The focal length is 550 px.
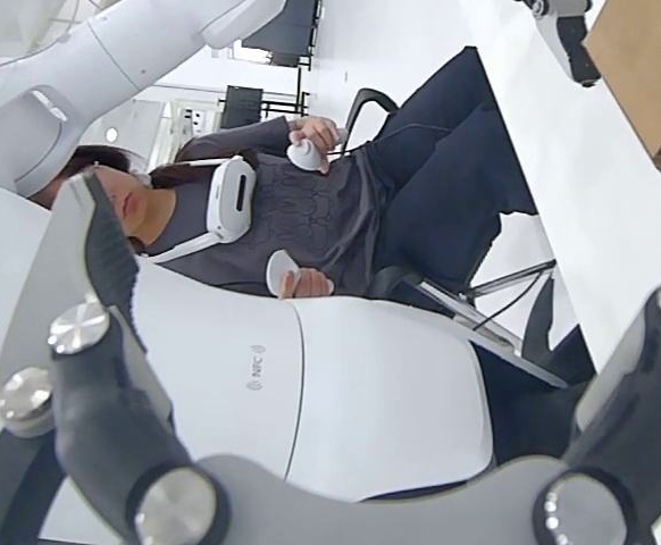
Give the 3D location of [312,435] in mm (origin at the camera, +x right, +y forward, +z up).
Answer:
(-15, 484, -128)

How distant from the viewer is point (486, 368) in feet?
2.164

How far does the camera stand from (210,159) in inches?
43.46

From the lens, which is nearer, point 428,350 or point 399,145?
point 428,350

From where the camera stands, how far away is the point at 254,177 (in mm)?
1080

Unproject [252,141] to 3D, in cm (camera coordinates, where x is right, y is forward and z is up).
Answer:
(-17.5, 115.2, 28.1)

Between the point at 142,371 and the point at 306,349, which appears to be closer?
the point at 142,371

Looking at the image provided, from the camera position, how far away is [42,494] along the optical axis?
0.084m

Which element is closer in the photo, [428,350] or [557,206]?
[557,206]

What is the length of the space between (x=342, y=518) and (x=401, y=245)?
3.115ft

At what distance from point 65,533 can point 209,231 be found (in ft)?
2.129

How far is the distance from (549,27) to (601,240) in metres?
0.175

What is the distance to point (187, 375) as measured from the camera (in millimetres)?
472

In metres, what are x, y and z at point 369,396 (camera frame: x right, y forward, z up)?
(0.032, 0.507, -0.104)

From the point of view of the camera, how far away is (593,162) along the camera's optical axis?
378 mm

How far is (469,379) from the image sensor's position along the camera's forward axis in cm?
54.9

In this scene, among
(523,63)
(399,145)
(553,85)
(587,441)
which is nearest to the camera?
(587,441)

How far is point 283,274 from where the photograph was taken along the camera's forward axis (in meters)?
1.021

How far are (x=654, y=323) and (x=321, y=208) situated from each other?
3.284 feet

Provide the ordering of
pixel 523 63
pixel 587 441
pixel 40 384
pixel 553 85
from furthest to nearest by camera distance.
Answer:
1. pixel 523 63
2. pixel 553 85
3. pixel 40 384
4. pixel 587 441

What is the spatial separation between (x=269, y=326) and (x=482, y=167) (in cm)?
48.1

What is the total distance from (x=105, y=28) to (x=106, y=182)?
52.1 centimetres

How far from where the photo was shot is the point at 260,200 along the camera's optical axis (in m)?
1.069
